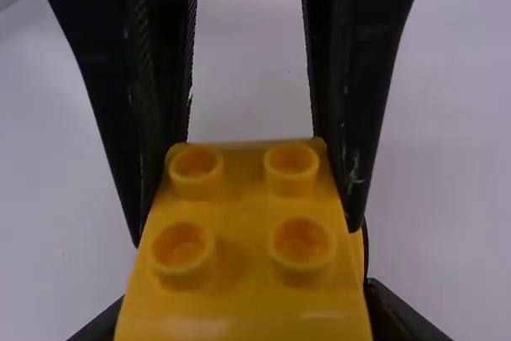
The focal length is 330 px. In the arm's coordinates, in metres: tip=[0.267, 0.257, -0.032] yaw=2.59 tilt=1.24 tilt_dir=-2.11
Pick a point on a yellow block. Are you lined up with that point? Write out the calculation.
Yellow block: pixel (245, 286)
Going straight down, the gripper lands at: (259, 299)
Gap right in the image ≈ -0.001 m
Gap up in the image ≈ -0.018 m, ignoring height (the point only appears above the landing spot because of the viewpoint)
Image right, in the arm's axes = (cos(yaw), sin(yaw)) = (cos(2.59), sin(2.59)) = (-0.852, 0.524)
Image up, in the arm's axes = (-sin(yaw), cos(yaw)) = (-0.524, -0.852)
Move = gap right × image right + gap up × image up = -0.001 × (-0.852, 0.524) + (-0.018) × (-0.524, -0.852) = (0.010, 0.015) m
Goal = tip + move = (0.267, 0.257) + (0.010, 0.015) = (0.277, 0.272) m
Length of the move = √(0.010² + 0.015²) = 0.018 m
Lined up (within 0.02 m)? 0.018 < 0.02, so yes
